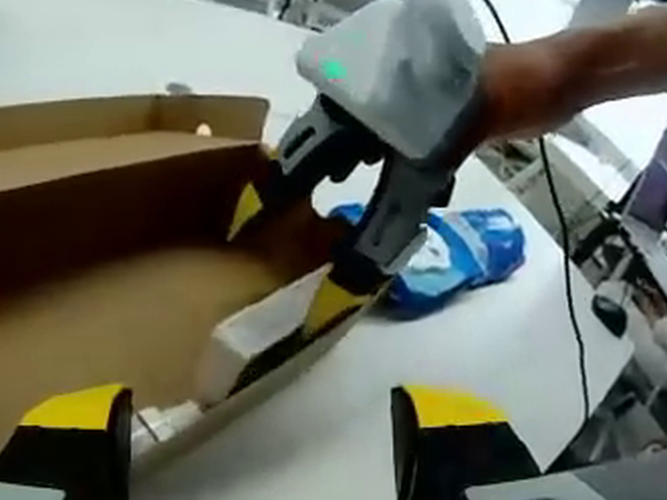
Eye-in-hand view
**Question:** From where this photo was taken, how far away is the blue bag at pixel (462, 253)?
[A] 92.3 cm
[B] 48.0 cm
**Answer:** B

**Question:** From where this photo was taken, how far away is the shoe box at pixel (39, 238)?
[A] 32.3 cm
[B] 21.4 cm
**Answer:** B

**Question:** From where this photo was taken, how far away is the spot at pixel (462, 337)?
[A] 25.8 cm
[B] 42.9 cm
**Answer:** B

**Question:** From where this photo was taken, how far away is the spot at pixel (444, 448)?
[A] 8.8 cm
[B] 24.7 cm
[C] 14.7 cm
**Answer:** A

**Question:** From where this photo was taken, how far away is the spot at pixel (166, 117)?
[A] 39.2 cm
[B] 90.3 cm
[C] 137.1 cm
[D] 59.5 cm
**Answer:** A

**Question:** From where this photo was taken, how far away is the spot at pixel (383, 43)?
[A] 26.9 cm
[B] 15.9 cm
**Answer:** B

